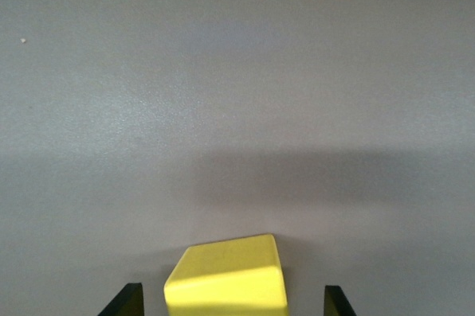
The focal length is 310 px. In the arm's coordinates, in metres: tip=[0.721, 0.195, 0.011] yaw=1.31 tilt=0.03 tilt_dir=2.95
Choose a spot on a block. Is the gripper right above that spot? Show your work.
Block: at (225, 297)
Going straight down, the gripper lands at: (236, 293)
Gap right in the image ≈ -0.002 m
Gap up in the image ≈ 0.016 m
Image right, in the arm's axes = (cos(yaw), sin(yaw)) = (cos(1.31), sin(1.31)) = (0.258, 0.966)
Image up, in the arm's axes = (-sin(yaw), cos(yaw)) = (-0.966, 0.258)
Move = gap right × image right + gap up × image up = -0.002 × (0.258, 0.966) + 0.016 × (-0.966, 0.258) = (-0.016, 0.002) m
Goal = tip + move = (0.721, 0.195) + (-0.016, 0.002) = (0.705, 0.197) m
Distance to move = √((-0.016)² + 0.002²) = 0.016 m
Lined up (within 0.02 m)? 0.016 < 0.02, so yes
